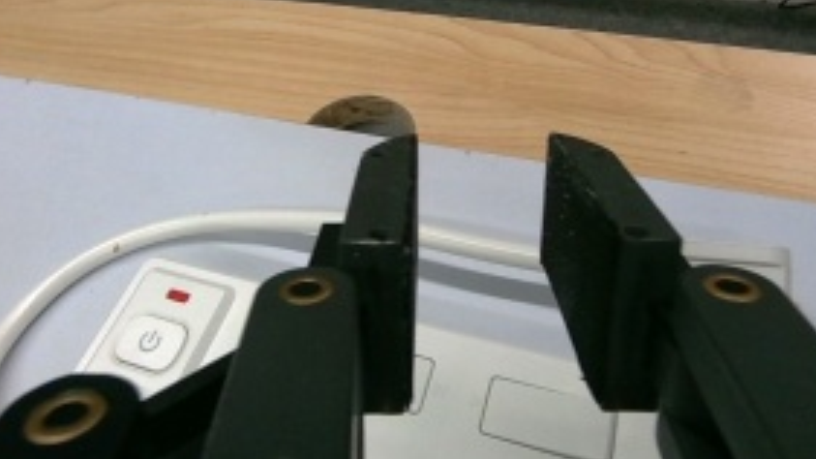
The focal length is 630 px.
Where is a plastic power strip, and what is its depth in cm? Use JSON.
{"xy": [503, 431], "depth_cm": 14.5}
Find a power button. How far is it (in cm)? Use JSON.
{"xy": [155, 338], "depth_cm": 16.6}
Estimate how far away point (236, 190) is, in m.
0.231
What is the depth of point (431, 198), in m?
0.220
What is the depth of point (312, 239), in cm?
21.3
